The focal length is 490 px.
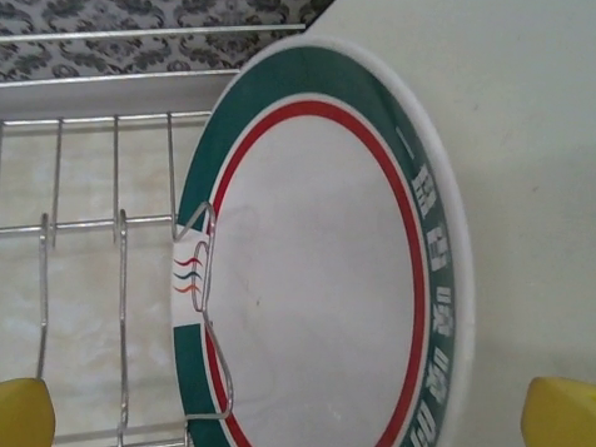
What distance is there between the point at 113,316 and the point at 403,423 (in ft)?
0.601

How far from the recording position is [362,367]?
0.148 m

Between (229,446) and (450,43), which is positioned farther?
(229,446)

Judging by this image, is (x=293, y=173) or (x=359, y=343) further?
(x=293, y=173)

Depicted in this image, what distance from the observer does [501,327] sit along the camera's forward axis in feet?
0.407

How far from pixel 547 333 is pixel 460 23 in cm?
8.6

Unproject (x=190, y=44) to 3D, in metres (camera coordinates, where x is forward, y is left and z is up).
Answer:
(0.245, 0.054, 0.090)

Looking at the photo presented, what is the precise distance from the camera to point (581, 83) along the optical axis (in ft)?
0.361

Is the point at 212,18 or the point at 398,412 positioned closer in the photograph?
the point at 398,412

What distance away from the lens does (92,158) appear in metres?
0.284

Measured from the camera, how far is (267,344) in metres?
0.191

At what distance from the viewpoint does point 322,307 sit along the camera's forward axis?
167 mm

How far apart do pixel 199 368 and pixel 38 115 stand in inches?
6.86

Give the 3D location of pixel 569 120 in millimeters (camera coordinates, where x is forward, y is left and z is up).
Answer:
(112, -61, 23)

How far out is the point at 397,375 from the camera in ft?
0.443

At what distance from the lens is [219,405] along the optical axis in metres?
0.212

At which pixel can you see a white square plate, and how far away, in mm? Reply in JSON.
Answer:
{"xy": [317, 299], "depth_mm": 170}

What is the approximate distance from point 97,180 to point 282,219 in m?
0.145
